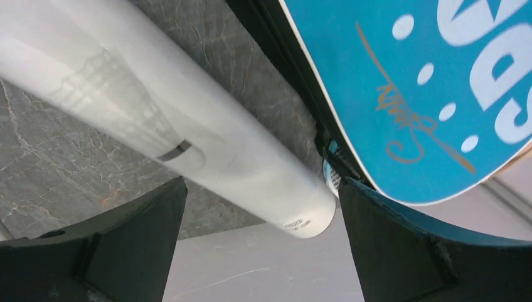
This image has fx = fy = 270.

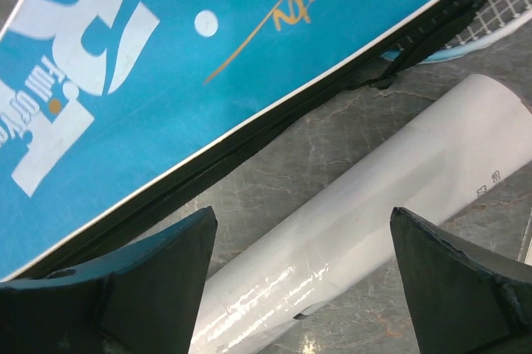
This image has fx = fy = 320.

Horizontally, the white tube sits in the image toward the right.
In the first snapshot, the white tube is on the left.
